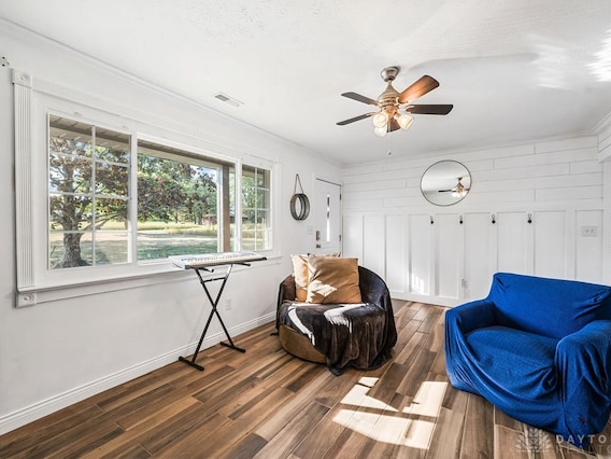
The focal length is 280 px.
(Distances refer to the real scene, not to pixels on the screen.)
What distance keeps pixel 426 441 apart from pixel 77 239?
2.61 metres

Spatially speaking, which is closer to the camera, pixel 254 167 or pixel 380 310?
pixel 380 310

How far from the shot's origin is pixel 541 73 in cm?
224

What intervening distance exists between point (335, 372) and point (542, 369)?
139 centimetres

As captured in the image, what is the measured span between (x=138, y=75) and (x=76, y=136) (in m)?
0.67

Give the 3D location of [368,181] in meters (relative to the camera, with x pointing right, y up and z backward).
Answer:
(1.13, 0.86, -5.15)

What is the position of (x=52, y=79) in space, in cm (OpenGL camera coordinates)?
(-168, 99, -184)

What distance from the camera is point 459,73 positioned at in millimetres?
2235

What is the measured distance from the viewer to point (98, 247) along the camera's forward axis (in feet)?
6.91

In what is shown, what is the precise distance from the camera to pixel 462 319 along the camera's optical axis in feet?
7.27

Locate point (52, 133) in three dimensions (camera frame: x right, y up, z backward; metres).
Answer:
(-1.71, 0.65, -1.88)

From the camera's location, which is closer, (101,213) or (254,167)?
(101,213)

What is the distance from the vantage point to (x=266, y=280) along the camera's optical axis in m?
3.60

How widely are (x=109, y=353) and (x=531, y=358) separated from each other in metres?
2.89

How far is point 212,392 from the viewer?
2099mm

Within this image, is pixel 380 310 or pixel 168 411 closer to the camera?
pixel 168 411

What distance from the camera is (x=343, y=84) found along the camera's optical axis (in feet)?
7.80

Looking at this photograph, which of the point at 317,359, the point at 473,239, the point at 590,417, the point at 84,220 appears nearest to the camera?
the point at 590,417

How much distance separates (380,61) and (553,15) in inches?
37.5

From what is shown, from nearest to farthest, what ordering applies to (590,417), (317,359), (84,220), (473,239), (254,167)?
(590,417), (84,220), (317,359), (254,167), (473,239)

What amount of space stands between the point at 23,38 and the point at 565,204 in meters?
5.56

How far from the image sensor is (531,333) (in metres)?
2.21

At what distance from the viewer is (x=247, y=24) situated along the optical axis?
1.68 meters
